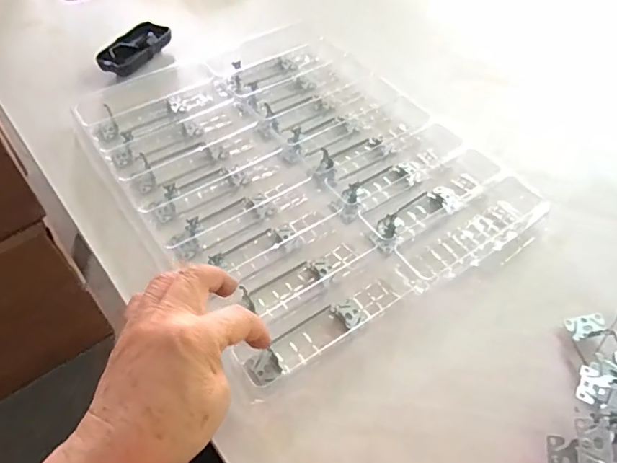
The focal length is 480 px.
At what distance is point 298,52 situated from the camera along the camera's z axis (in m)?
0.65

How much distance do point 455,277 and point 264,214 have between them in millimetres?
194

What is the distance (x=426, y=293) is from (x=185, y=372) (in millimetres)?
240

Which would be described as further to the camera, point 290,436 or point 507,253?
point 507,253

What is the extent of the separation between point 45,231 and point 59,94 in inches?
14.39

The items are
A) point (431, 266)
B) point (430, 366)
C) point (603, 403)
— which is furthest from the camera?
point (431, 266)

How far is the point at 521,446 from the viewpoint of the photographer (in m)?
0.35

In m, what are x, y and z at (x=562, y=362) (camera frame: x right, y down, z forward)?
(0.209, 0.108, 0.394)

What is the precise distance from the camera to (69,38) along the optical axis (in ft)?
2.25

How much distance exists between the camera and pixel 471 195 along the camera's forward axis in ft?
1.65

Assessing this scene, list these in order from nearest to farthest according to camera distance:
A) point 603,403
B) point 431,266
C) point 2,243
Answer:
point 603,403
point 431,266
point 2,243

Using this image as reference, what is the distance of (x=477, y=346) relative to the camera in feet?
1.32

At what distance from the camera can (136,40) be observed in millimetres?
649

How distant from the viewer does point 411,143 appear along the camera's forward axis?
0.55 meters

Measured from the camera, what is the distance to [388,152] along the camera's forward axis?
1.784ft

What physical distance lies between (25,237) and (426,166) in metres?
0.72

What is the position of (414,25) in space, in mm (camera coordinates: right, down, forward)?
(164, -317, 737)

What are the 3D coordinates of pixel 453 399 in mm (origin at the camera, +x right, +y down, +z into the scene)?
(114, 132, 376)

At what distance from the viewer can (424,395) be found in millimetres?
378

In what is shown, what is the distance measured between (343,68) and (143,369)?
474mm

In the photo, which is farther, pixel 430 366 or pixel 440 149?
pixel 440 149

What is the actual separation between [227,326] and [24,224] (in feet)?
2.34

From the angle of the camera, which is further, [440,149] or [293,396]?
[440,149]
